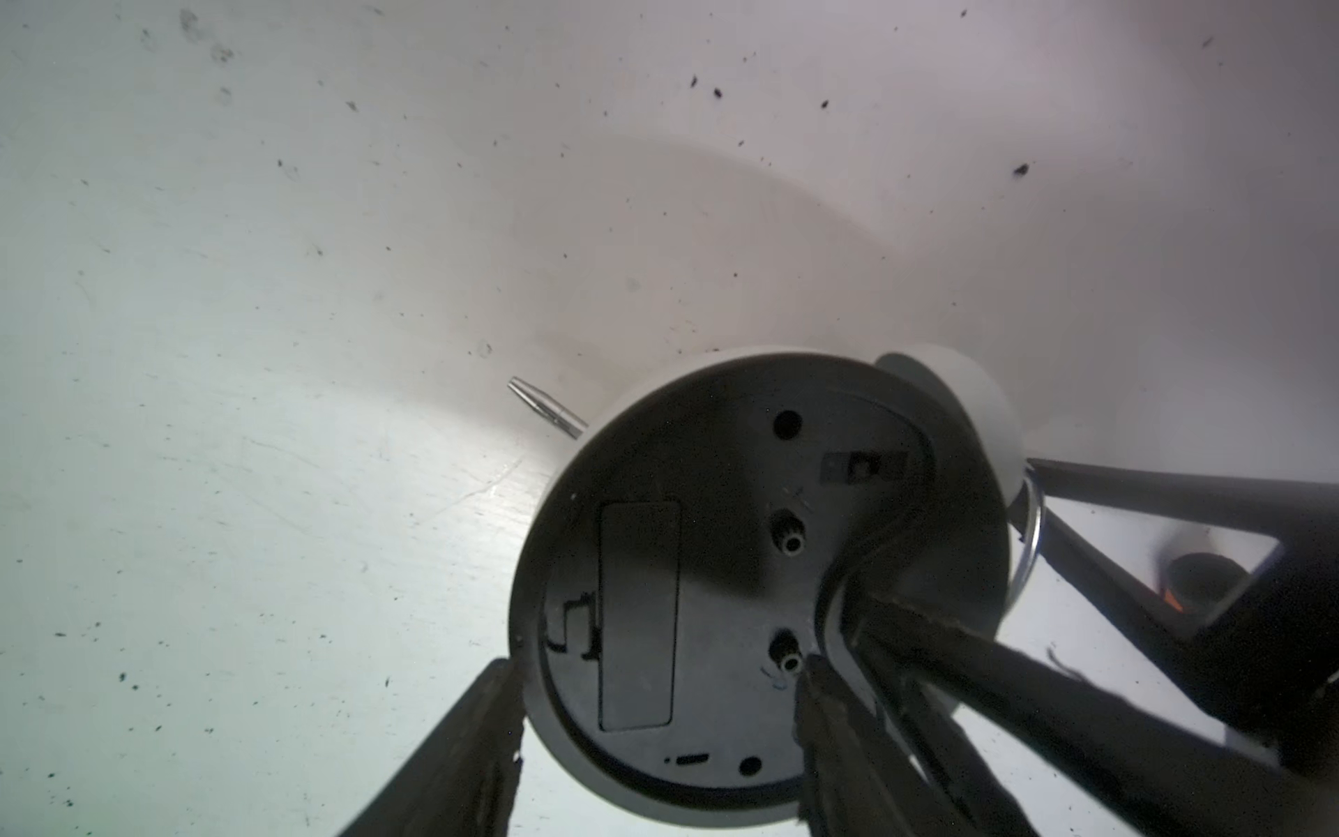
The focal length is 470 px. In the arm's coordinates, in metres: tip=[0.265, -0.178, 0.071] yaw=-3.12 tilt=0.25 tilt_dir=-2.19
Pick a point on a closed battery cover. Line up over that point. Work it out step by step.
Closed battery cover: at (636, 616)
Where the gripper would land: (655, 646)
Gap right in the image: about -0.004 m
Gap up in the image: about 0.008 m
Image right, in the arm's axes = (cos(yaw), sin(yaw)) = (cos(-3.12), sin(-3.12)) = (-1.000, -0.022)
Image up, in the arm's axes = (-sin(yaw), cos(yaw)) = (0.022, -1.000)
Move = gap right * image right + gap up * image up = -0.004 * (-1.000, -0.022) + 0.008 * (0.022, -1.000) = (0.004, -0.008) m
Goal = tip + move = (0.265, -0.178) + (0.004, -0.008) = (0.269, -0.186) m
Length of the move = sqrt(0.004^2 + (-0.008)^2) = 0.009 m
Lined up to begin with (within 0.02 m)? 0.009 < 0.02, so yes
